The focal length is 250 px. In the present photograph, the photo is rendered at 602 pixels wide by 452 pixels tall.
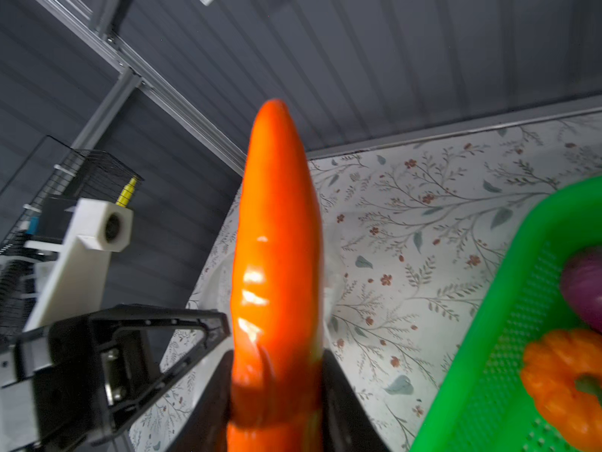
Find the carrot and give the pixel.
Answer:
(277, 242)

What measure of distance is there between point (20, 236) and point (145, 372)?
125 mm

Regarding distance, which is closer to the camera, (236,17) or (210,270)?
(236,17)

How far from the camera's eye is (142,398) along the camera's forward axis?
14.4cm

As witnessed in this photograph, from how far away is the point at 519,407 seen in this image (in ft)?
0.839

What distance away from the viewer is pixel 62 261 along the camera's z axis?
0.146m

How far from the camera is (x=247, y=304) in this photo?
0.200ft

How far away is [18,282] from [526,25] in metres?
0.537

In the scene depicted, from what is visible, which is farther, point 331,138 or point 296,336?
point 331,138

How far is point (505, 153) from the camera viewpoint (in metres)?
0.368

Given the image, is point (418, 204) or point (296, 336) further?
point (418, 204)

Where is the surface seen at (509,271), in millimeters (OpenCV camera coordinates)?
(175, 35, 231)

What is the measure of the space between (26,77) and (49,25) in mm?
118

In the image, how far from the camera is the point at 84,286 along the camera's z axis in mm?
162

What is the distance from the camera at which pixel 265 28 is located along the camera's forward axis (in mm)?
412

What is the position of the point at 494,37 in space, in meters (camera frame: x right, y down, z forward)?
(0.238, -0.220, 0.332)

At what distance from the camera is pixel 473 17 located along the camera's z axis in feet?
1.056

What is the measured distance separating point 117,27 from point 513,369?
0.833 meters
